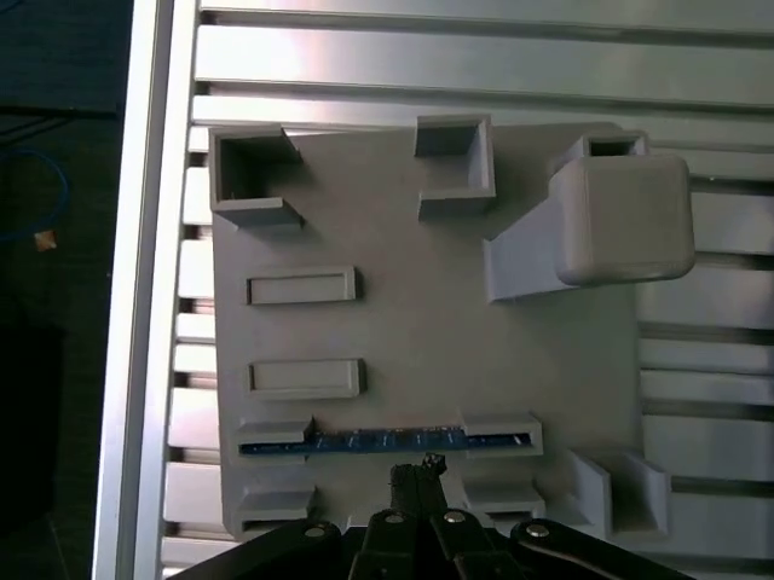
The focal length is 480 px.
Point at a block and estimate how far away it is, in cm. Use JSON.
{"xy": [275, 284], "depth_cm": 23.8}
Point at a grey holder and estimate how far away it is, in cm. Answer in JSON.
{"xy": [613, 222], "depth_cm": 10.6}
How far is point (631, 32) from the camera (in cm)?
25.6
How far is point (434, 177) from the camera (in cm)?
24.7
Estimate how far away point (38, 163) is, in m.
1.133
